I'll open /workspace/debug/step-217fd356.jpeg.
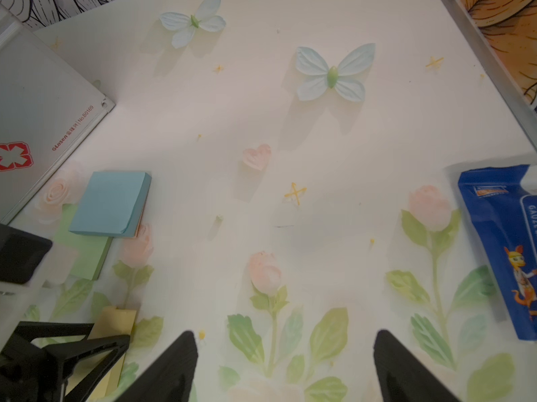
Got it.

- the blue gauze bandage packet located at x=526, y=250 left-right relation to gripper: right
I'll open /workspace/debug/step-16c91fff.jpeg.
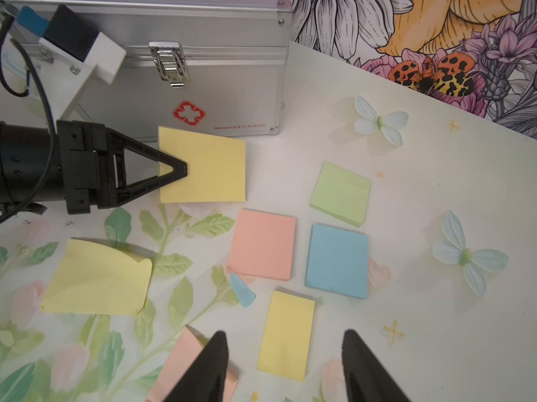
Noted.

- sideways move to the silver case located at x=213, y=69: left by 80mm
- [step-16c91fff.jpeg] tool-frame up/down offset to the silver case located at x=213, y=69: up by 106mm
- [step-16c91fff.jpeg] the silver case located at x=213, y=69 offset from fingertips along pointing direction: 217mm
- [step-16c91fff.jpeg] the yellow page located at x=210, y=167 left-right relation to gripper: left
